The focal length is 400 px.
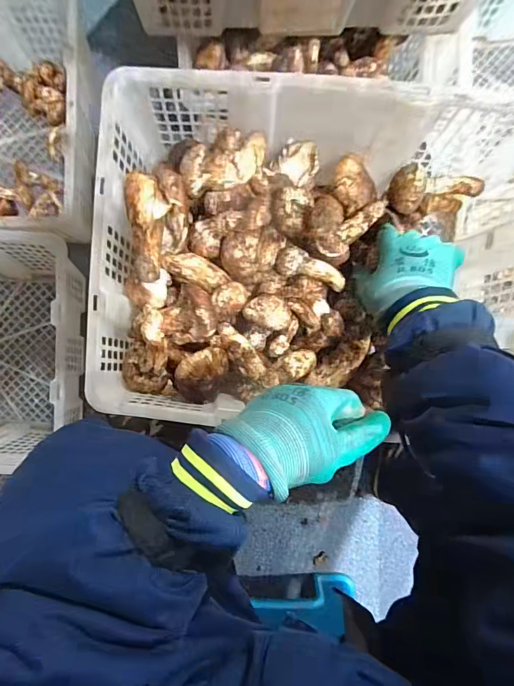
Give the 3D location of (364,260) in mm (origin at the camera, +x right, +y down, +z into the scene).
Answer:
(128, -94, 526)

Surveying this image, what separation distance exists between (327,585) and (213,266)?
61.0 cm

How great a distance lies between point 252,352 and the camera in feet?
1.55

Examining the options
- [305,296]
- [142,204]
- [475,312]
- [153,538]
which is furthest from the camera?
[305,296]

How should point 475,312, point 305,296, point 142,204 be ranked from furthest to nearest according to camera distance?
point 305,296, point 142,204, point 475,312

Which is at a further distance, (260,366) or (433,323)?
(260,366)

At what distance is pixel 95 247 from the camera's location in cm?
42.4

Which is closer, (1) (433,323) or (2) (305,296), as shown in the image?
(1) (433,323)

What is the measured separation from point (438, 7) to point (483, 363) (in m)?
0.49

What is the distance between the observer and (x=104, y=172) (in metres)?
0.43

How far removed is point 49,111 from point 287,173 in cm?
45.5

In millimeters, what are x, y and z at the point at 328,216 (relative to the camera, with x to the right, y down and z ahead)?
(71, -124, 447)

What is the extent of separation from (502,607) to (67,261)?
62.8 cm

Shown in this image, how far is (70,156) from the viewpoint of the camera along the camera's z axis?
59.9 cm

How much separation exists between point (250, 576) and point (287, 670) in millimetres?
609

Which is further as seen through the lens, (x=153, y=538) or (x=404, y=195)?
(x=404, y=195)

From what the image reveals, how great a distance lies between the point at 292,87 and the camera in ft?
1.51

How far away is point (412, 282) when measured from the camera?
1.463 feet

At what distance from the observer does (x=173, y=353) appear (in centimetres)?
48.6

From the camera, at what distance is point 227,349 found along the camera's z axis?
0.47m

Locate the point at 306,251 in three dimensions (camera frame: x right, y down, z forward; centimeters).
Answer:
(5.6, -10.3, 50.8)

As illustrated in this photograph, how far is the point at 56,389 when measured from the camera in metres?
0.57

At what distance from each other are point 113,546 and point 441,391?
292 mm
